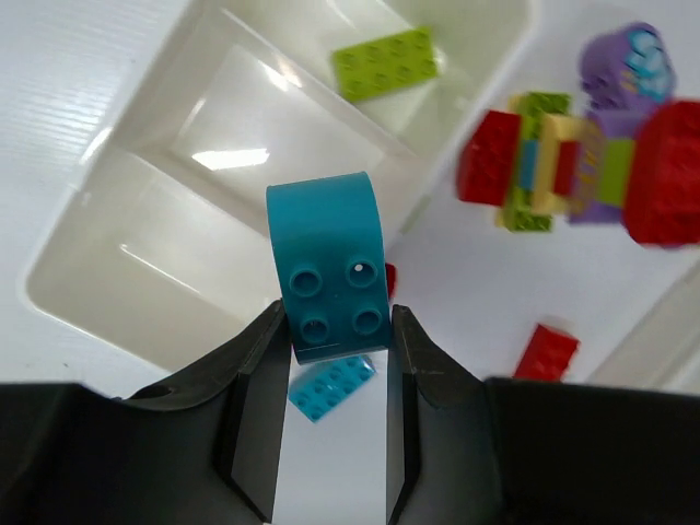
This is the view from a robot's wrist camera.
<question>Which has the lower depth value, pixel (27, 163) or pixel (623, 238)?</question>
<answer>The nearer one is pixel (27, 163).</answer>
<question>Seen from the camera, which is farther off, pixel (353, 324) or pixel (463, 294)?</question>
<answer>That's pixel (463, 294).</answer>
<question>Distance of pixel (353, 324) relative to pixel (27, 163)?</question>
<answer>Around 26 cm.</answer>
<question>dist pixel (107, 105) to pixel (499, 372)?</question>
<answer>Looks like 36 cm.</answer>
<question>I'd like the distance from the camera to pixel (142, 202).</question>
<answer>About 29 cm from the camera.</answer>
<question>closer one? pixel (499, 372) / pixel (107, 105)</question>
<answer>Pixel (107, 105), it seems.</answer>
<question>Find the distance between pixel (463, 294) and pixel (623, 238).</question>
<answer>About 14 cm.</answer>
